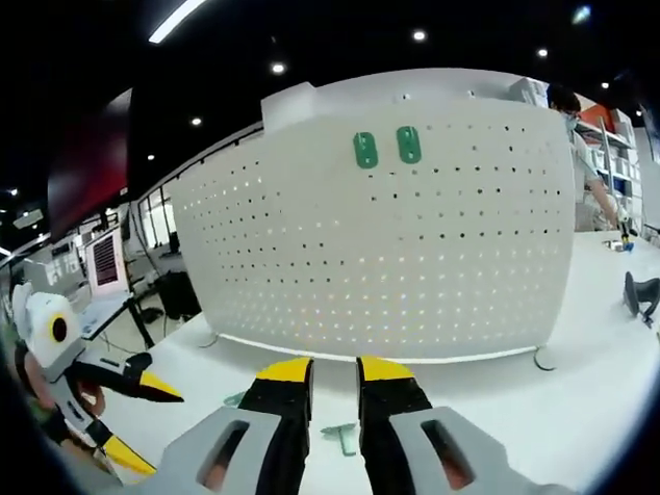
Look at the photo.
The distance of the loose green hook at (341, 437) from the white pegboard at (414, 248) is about 10.0 inches.
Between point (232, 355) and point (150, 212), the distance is 243.7 inches.
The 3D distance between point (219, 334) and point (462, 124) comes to 24.2 inches.
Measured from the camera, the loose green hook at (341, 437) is 7.6 inches away.
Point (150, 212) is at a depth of 172.2 inches.
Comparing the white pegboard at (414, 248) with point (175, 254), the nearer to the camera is the white pegboard at (414, 248).
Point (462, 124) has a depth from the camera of 7.4 inches.
